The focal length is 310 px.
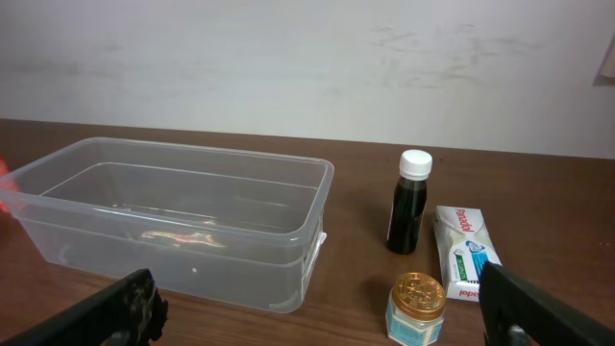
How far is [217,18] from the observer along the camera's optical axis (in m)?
0.582

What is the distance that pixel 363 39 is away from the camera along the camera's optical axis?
0.555m

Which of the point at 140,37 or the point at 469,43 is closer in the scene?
the point at 469,43

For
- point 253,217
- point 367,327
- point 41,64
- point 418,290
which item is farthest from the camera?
point 41,64

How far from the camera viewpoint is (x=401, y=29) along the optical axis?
0.537 m

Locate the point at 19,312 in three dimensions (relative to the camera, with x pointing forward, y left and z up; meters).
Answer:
(0.283, 0.260, -0.129)

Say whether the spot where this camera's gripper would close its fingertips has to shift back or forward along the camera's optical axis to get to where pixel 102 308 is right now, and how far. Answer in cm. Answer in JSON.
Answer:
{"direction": "back", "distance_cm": 2.6}

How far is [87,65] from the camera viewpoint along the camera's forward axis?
683 mm

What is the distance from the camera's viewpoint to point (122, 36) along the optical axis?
2.080 feet

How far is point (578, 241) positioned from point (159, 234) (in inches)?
18.00

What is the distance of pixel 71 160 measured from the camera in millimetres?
372

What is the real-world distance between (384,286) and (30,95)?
36.23 inches

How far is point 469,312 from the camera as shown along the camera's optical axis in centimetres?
27.9

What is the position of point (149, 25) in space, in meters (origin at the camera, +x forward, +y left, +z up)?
(0.613, 0.308, 0.290)

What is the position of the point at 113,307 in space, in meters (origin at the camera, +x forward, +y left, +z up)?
(0.071, 0.044, -0.031)

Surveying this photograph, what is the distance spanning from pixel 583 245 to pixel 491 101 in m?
0.299

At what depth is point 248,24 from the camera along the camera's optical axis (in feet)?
1.896

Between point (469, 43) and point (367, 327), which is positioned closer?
point (367, 327)

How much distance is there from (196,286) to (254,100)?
17.29 inches

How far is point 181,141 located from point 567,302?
64.0 centimetres

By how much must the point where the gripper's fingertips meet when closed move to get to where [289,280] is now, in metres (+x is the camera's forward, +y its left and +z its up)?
(0.164, 0.012, -0.055)

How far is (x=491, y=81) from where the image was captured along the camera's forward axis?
55.1 cm

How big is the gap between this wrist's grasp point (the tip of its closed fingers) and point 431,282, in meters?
0.187

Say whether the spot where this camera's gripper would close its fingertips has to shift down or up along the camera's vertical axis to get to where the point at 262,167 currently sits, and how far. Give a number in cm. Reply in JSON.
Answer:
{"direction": "up", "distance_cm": 3.9}

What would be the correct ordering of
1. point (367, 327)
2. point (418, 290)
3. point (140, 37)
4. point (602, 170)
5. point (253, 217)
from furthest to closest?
point (140, 37), point (602, 170), point (253, 217), point (367, 327), point (418, 290)

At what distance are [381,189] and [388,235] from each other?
0.124 meters

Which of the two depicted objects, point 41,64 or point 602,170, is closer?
point 602,170
